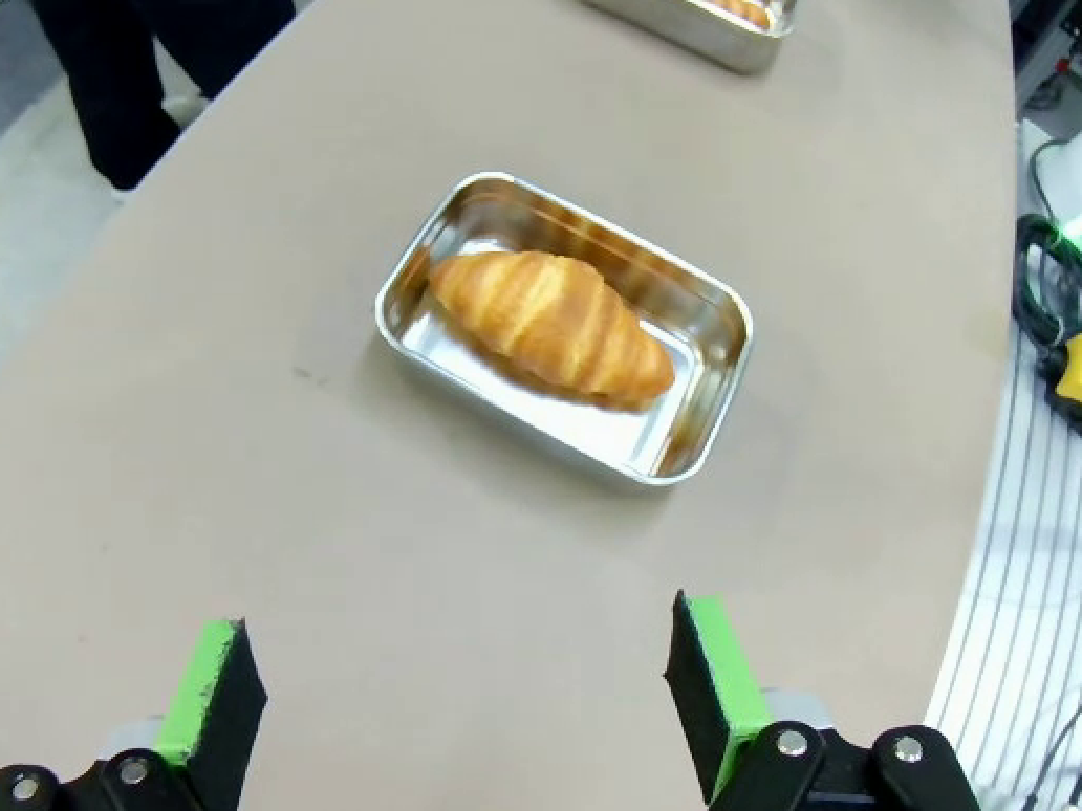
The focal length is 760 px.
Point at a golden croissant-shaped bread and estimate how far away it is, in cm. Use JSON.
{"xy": [537, 309], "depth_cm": 40.3}
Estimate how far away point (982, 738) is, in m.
0.495
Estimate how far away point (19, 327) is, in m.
1.399
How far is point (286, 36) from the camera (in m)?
0.521
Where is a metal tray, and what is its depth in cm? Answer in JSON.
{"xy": [659, 445], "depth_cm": 42.0}
